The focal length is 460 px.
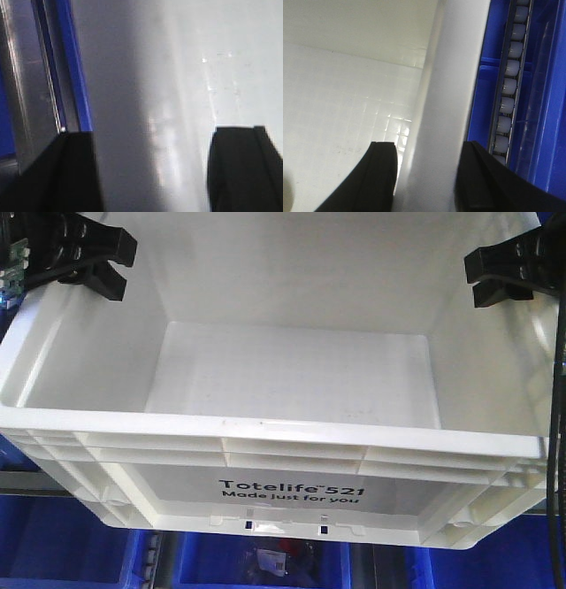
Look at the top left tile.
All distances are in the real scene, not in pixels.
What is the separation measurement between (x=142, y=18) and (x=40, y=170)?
43mm

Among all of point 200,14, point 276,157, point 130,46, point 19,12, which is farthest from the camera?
point 19,12

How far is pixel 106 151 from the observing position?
0.072 meters

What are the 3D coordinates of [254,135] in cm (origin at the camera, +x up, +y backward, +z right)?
(-0.7, -10.7, 2.6)

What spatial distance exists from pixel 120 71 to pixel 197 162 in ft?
0.062

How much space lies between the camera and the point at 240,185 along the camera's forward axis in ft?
0.294

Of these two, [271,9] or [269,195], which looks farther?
[271,9]

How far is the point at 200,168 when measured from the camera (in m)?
0.075

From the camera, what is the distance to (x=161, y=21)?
7.0 cm

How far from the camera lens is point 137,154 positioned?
7.2 cm

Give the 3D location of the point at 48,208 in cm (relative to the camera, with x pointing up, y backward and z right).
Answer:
(-1.8, -8.7, -1.6)

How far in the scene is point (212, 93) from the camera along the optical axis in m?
0.293

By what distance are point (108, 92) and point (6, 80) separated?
0.294 metres

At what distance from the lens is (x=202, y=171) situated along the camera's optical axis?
75mm

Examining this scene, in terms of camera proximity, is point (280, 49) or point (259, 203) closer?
point (259, 203)

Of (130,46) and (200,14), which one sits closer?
(130,46)

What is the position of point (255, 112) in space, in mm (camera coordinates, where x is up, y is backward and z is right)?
(-4, -299, 74)

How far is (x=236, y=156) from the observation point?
0.099 metres

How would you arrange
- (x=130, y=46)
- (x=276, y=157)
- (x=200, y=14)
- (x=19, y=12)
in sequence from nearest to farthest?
(x=130, y=46), (x=276, y=157), (x=200, y=14), (x=19, y=12)

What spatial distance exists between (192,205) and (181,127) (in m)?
0.013

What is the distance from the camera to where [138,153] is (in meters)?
0.072

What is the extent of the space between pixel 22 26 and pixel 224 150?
0.939 ft
